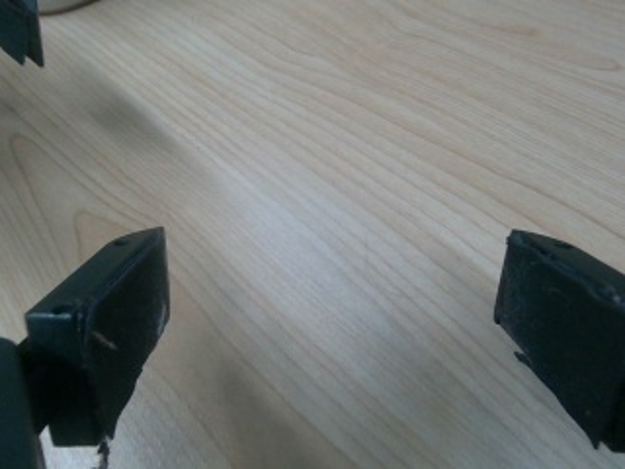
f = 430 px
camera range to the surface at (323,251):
14.2cm
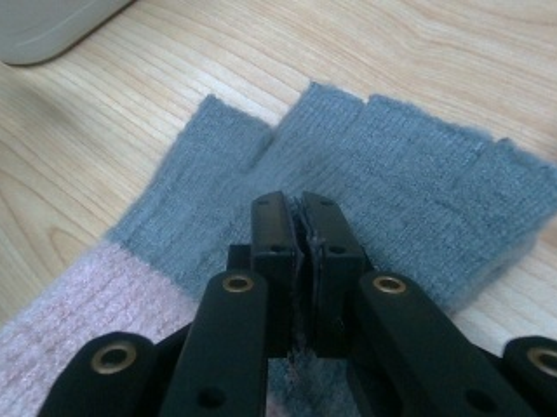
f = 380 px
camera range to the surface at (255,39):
19.2cm
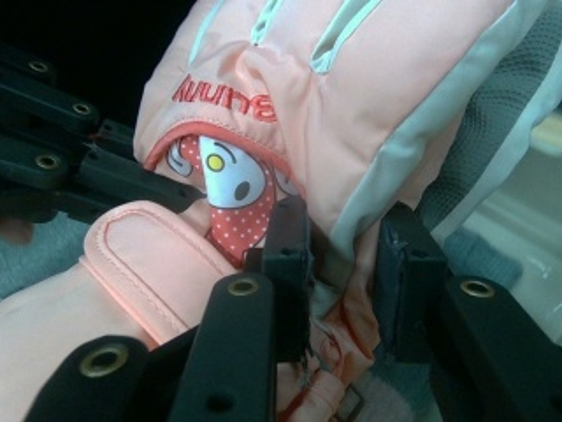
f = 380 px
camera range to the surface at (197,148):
11.5cm
